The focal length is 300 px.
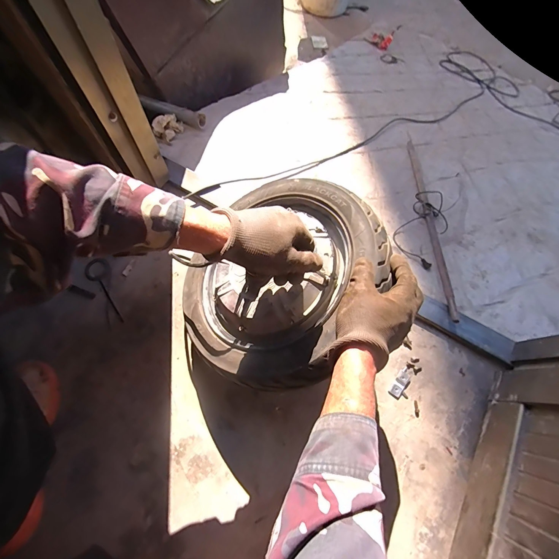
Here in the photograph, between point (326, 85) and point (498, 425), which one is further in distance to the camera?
point (326, 85)

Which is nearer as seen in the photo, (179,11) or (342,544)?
(342,544)

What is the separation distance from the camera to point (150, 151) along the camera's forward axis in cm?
58.9

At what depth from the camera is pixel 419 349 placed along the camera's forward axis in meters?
0.593

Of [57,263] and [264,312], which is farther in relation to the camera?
[264,312]

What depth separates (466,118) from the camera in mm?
1161

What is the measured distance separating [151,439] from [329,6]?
2.017m

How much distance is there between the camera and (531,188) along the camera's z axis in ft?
2.993

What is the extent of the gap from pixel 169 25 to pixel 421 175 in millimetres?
751

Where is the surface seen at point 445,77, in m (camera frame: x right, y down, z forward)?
(0.770, -0.936, 1.388)

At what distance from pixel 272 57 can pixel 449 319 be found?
1.138m

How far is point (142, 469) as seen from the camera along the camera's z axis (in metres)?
0.506

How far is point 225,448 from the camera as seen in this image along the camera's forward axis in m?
0.526

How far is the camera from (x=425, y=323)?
0.612 m

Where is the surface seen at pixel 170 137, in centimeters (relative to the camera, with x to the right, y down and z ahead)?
(-28.0, -36.4, 76.8)

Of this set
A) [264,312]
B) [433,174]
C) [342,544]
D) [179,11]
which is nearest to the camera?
[342,544]

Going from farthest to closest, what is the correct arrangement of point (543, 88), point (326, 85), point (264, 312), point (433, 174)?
point (543, 88), point (326, 85), point (433, 174), point (264, 312)

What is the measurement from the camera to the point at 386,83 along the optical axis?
3.968 feet

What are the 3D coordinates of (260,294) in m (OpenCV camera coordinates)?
(-0.029, 0.023, 0.452)

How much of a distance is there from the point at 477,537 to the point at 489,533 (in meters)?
0.023

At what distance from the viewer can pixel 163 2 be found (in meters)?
0.647

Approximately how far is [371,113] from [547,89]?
44.89 inches

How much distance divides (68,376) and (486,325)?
0.819 m
